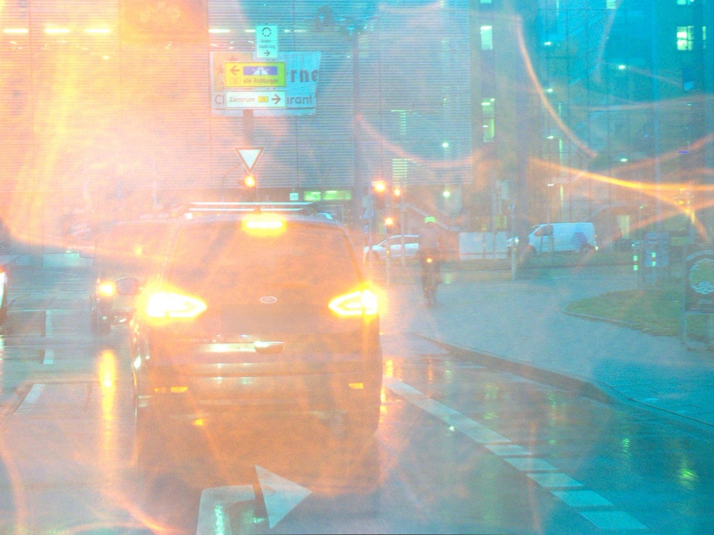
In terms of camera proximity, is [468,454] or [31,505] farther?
[468,454]

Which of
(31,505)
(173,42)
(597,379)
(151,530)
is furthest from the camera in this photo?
(173,42)

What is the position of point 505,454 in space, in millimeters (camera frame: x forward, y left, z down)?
(11032, -1075, 1347)

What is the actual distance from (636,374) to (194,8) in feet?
83.5

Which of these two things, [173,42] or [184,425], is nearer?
[184,425]

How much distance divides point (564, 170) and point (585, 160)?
0.27m

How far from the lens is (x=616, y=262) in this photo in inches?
680

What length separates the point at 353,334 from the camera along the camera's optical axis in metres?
10.7

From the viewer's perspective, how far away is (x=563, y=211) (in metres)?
17.3

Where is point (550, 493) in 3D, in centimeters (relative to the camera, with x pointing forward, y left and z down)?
(943, -120, 139)

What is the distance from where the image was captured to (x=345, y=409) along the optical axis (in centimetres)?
1071

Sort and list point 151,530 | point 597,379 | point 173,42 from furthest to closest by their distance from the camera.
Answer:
point 173,42, point 597,379, point 151,530

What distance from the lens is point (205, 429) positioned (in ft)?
36.0

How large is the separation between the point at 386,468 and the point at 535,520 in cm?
240

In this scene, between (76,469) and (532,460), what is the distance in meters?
3.17

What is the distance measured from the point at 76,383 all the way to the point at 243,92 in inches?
1196

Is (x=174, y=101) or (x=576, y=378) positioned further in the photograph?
(x=174, y=101)

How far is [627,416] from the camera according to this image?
56.1 ft

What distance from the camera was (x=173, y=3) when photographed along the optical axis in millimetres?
39800

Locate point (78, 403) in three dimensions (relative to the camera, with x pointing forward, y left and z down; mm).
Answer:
(10527, 1916, 928)

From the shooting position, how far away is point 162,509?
10466 millimetres

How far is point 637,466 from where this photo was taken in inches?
671

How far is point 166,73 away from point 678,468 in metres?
25.8
